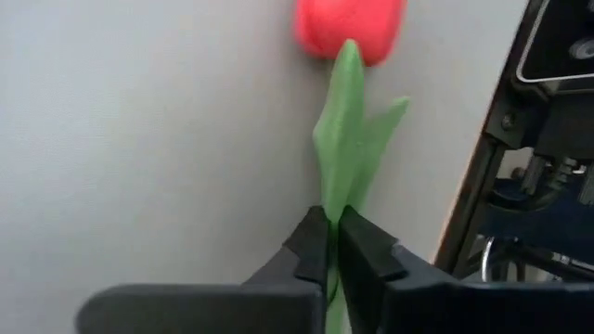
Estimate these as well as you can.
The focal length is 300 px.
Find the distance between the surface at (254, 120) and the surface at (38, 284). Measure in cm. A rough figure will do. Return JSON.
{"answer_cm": 7}

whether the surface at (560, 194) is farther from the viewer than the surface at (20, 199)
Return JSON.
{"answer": true}

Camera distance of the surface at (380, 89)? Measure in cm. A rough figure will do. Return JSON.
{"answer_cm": 11}

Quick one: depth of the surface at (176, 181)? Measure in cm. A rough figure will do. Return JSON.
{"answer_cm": 9}

